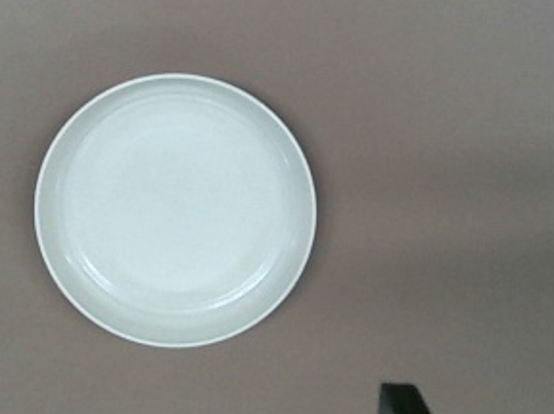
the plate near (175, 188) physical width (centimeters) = 20
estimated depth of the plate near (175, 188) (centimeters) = 54
